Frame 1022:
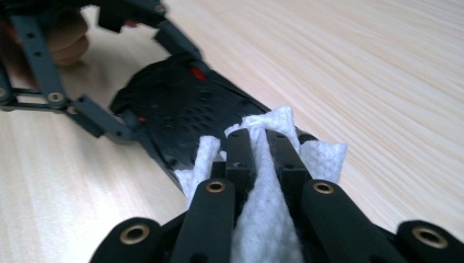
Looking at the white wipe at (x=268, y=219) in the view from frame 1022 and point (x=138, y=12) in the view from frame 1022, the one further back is point (x=138, y=12) in the view from frame 1022.
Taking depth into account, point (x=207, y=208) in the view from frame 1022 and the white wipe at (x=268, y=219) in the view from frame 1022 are 17 millimetres apart.
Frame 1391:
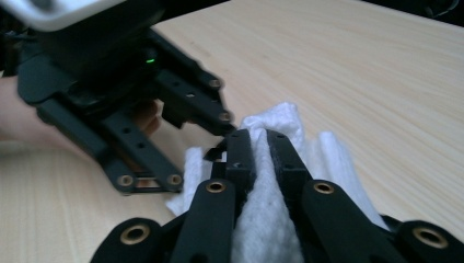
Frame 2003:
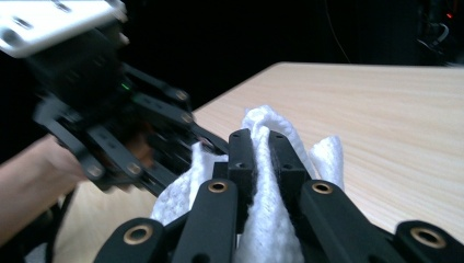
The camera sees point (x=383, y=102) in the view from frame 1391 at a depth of 238 millimetres.
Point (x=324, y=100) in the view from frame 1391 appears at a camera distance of 248 millimetres.
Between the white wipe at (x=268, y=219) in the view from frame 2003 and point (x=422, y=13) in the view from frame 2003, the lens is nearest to the white wipe at (x=268, y=219) in the view from frame 2003.
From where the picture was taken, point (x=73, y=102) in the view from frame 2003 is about 151 millimetres away.
